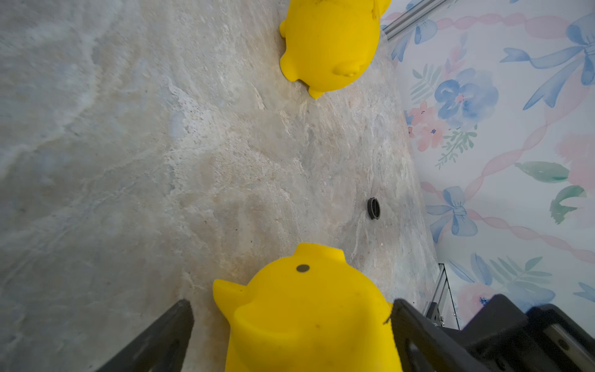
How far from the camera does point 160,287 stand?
120 mm

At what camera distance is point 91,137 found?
0.11m

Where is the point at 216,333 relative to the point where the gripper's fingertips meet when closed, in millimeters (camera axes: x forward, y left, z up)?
(42, 51, -38)

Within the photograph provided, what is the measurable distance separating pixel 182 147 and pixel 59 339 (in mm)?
107

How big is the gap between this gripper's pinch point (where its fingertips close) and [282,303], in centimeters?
0.7

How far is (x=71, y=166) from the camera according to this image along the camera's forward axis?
10.4 cm

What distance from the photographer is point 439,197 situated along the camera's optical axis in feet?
2.12

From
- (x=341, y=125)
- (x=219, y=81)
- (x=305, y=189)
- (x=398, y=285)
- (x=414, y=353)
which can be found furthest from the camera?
(x=398, y=285)

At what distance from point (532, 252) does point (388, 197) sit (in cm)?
44.8

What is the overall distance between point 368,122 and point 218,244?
36.5 centimetres

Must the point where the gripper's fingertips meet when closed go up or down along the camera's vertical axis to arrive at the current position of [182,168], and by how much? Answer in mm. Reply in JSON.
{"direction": "up", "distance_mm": 64}

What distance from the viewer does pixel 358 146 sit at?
13.98 inches

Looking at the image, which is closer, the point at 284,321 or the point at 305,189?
the point at 284,321

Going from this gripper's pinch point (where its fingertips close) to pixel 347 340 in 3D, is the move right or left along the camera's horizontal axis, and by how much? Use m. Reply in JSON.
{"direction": "right", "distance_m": 0.023}

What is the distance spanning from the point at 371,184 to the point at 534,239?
50.7 cm

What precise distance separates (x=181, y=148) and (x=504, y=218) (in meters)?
0.77

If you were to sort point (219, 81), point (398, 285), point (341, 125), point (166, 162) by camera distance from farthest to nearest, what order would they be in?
point (398, 285), point (341, 125), point (219, 81), point (166, 162)

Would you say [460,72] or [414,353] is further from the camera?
[460,72]

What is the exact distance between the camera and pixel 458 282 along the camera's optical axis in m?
0.64

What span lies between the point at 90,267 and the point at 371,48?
268 mm

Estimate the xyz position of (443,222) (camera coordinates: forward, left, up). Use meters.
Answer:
(0.647, -0.468, -0.095)

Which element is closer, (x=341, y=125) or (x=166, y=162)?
(x=166, y=162)

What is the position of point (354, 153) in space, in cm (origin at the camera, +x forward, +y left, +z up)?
(33.7, -9.9, 5.4)

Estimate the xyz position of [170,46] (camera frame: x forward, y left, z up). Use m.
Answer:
(0.151, 0.089, 0.098)

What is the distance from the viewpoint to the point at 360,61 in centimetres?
20.9

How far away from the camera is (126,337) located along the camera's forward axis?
0.11 m

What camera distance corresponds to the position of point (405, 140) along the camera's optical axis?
59.5 centimetres
